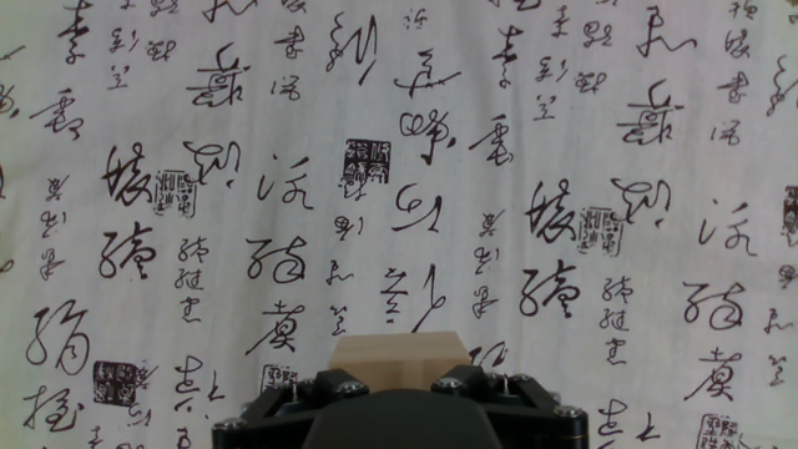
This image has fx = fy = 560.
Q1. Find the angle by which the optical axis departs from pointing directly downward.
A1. 2°.

